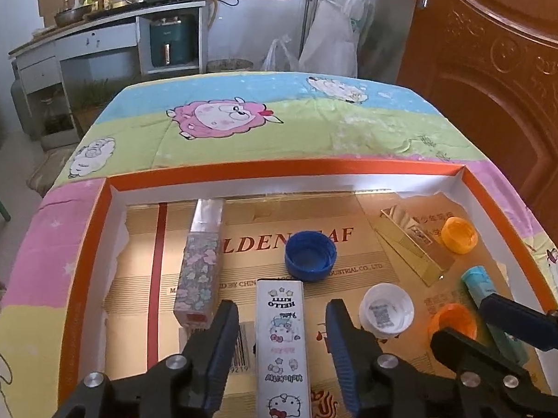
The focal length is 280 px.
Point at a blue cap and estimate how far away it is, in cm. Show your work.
Position in the image: (310, 256)
Edges: (284, 256), (336, 256)
Size in the image = 336 - 284 = 52 px
True size ≈ 3.1 cm
Depth = focal length · true size / size in the image = 280 · 3.1 / 52 = 16.7 cm
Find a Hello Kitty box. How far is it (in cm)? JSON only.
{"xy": [282, 350], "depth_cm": 12.4}
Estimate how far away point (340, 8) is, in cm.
97.2
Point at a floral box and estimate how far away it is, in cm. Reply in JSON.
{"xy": [197, 270], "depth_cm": 14.0}
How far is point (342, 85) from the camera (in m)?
0.413
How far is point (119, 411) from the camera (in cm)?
6.1
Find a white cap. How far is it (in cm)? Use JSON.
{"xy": [386, 311], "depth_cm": 14.4}
